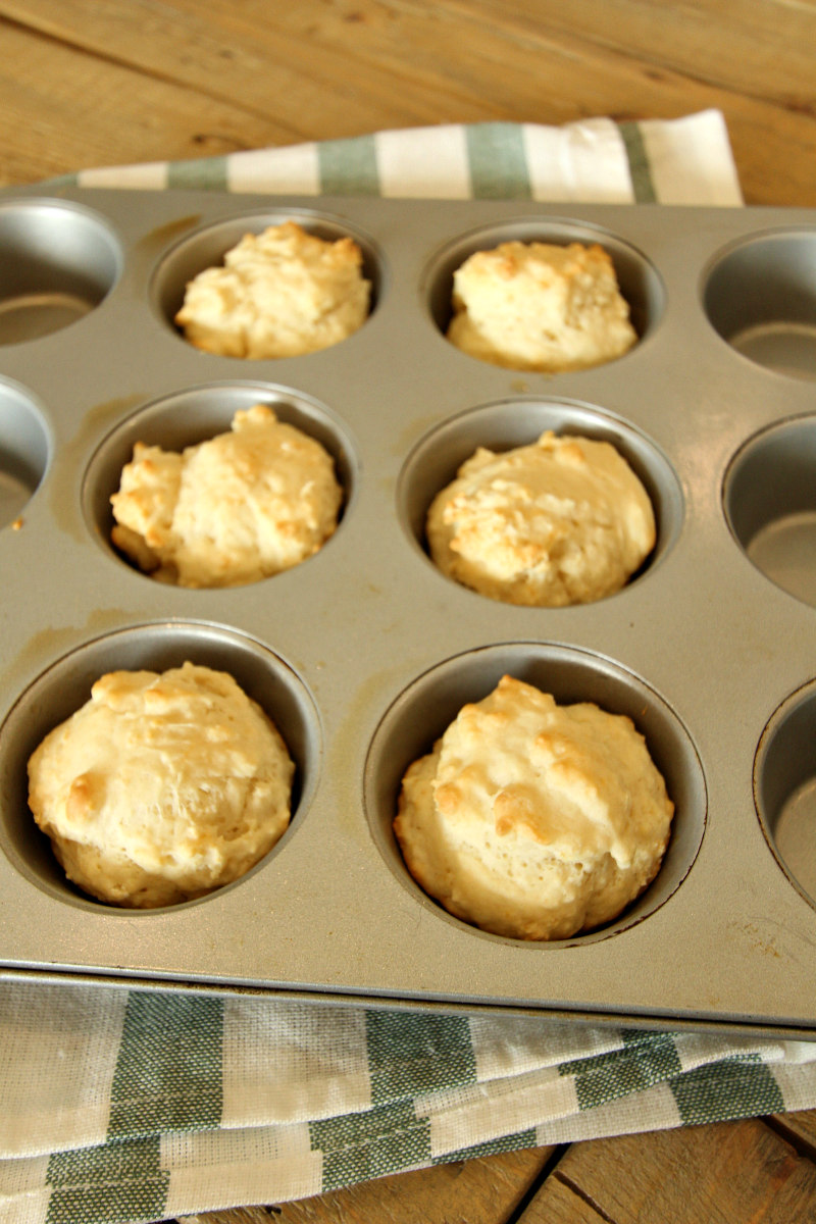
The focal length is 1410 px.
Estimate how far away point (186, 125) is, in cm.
51.8
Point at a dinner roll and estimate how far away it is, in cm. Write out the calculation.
Pixel: (533, 815)
Edges: (394, 820), (673, 810)
Size in the image = sqrt((673 - 394)**2 + (820 - 810)**2) = 279 px
Real size ~ 6.5 cm
Distance = focal length * real size / size in the image = 1410 * 6.5 / 279 = 32.8 cm
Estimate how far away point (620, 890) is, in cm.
32.8
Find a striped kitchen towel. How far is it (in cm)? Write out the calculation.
Pixel: (479, 164)
Edges: (63, 179), (729, 159)
Size in the image = sqrt((729 - 63)**2 + (179 - 159)**2) = 666 px
Real size ~ 23.1 cm
Distance = focal length * real size / size in the image = 1410 * 23.1 / 666 = 48.9 cm
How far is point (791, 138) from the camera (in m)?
0.51
